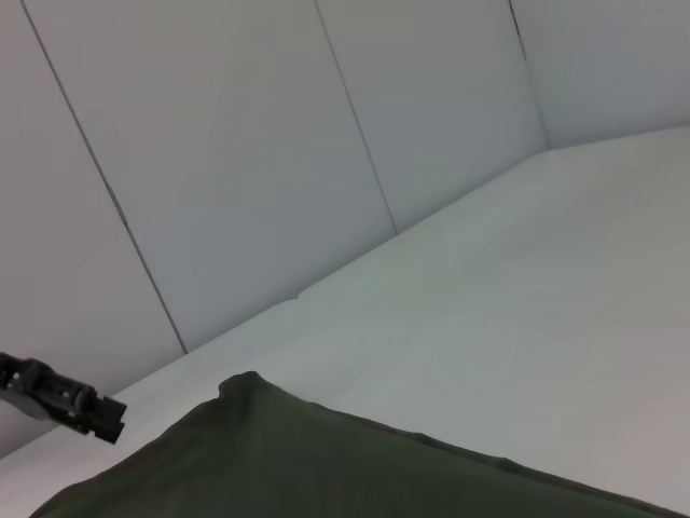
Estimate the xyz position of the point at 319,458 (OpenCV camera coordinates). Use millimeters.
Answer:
(-22, 138, 462)

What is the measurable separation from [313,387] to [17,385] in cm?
23.7

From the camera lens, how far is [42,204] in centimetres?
74.2

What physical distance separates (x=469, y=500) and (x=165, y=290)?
1.849 ft

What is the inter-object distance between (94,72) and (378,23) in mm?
435

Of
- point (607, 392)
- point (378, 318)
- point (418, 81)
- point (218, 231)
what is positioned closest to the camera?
point (607, 392)

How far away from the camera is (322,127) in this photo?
37.44 inches

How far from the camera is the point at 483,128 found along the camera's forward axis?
112.4cm

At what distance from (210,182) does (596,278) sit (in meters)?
0.50

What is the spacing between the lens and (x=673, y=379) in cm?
40.1

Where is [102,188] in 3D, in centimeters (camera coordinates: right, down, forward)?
(-29.4, -8.7, 77.8)

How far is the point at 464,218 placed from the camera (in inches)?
38.43

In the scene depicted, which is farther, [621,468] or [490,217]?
[490,217]

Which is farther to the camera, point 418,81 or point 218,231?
point 418,81

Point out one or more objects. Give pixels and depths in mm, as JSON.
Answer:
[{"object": "shirt", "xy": [253, 393], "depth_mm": 592}]

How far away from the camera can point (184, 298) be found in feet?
2.77

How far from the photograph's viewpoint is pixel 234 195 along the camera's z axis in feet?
2.88

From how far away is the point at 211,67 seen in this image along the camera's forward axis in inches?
33.37
